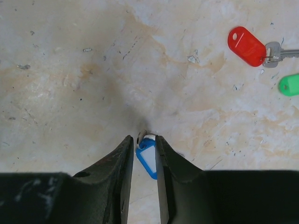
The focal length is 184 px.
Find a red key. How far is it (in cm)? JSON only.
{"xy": [247, 46], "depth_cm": 17.0}
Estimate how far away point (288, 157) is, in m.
0.24
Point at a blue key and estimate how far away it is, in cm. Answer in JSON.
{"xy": [147, 158], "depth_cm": 16.9}
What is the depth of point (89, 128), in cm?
14.7
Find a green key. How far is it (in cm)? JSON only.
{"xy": [289, 85], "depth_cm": 19.7}
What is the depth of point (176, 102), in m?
0.17
